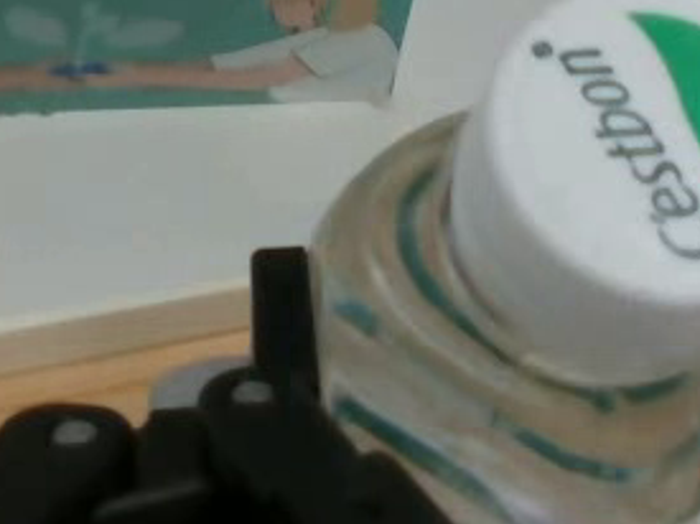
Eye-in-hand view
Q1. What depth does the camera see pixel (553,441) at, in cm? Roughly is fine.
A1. 16 centimetres.

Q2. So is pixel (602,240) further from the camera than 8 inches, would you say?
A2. no

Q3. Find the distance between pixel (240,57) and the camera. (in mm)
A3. 347 millimetres from the camera.

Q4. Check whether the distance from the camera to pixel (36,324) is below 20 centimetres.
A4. no

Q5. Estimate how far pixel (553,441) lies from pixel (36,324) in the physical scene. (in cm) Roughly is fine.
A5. That's roughly 18 centimetres.

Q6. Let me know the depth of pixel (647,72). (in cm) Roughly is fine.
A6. Maybe 14 centimetres.

